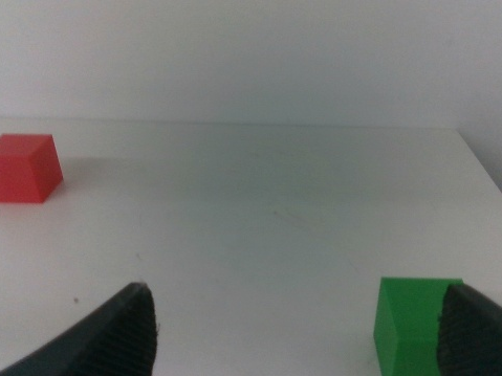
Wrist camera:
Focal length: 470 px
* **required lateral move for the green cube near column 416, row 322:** Right
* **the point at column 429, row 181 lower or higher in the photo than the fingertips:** Higher
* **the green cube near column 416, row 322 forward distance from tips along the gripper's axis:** 11.5 cm
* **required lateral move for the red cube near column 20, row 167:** Left
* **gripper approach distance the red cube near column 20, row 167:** 31.7 cm
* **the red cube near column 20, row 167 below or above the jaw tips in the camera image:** Above
